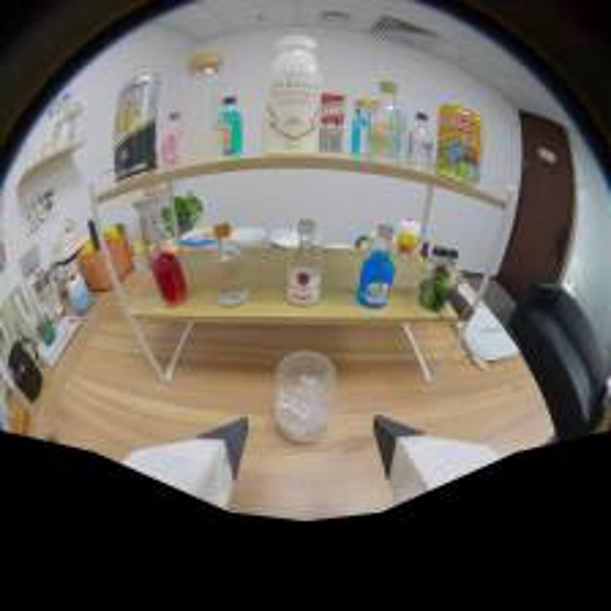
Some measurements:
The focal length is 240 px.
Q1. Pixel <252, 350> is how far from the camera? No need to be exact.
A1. The depth is 44 cm.

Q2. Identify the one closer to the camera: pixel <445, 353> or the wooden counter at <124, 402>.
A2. The wooden counter at <124, 402>, I think.

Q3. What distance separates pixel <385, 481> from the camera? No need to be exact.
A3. Roughly 24 cm from the viewpoint.

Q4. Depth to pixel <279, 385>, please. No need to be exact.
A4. About 23 cm from the camera.

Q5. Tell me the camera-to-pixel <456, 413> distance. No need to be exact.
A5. 32 cm or so.

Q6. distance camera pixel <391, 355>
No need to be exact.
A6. I'd say 43 cm.

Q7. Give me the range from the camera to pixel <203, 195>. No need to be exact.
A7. Pixel <203, 195> sits about 180 cm away.

